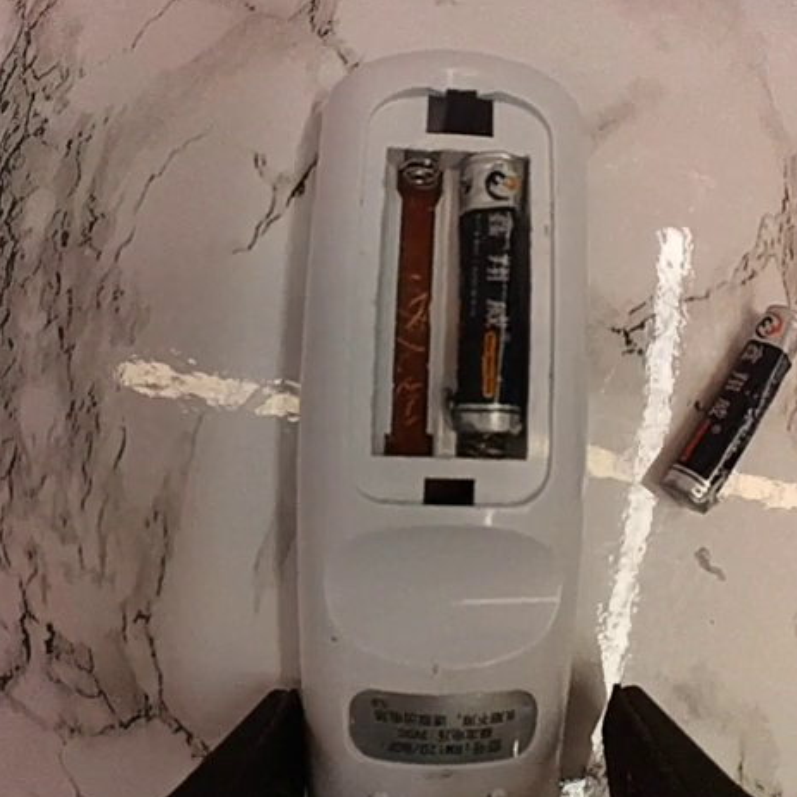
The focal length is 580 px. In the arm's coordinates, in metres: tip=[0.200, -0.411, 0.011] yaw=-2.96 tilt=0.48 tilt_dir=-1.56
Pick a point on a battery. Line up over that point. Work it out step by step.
Battery: at (720, 439)
Where the gripper would land: (455, 720)
Offset right in the image ~ 0.047 m
Offset up in the image ~ 0.048 m
Image right, in the arm's axes = (cos(yaw), sin(yaw)) = (cos(-2.96), sin(-2.96)) = (-0.984, -0.181)
Image up, in the arm's axes = (-sin(yaw), cos(yaw)) = (0.181, -0.984)
Move = offset right * image right + offset up * image up = 0.047 * (-0.984, -0.181) + 0.048 * (0.181, -0.984) = (-0.038, -0.056) m
Target = tip + move = (0.200, -0.411) + (-0.038, -0.056) = (0.162, -0.467) m
Distance to move = sqrt((-0.038)**2 + (-0.056)**2) = 0.068 m
Lined up to begin with (within 0.02 m)? 0.068 >= 0.02, so no
